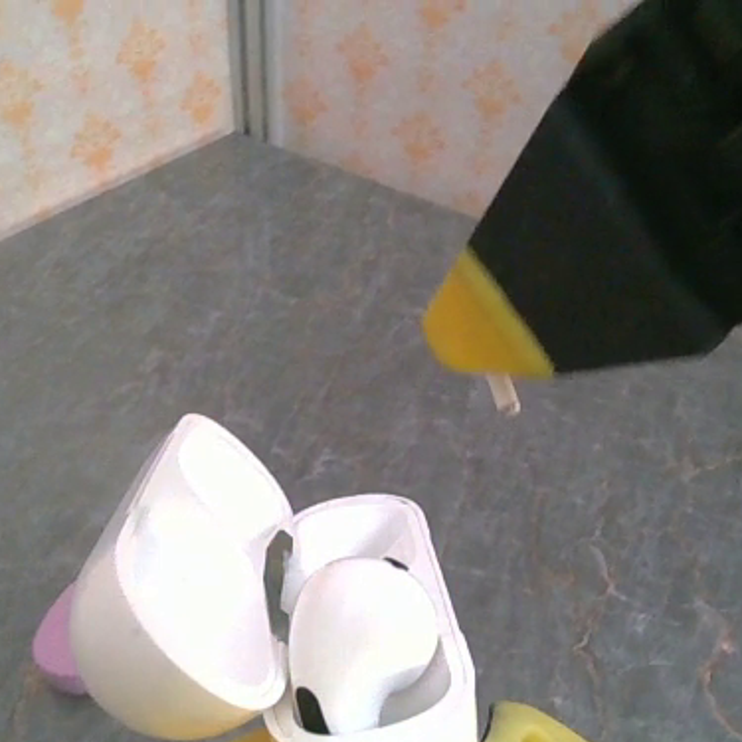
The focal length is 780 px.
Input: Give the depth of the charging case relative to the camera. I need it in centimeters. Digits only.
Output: 6.6
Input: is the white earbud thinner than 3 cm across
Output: Yes
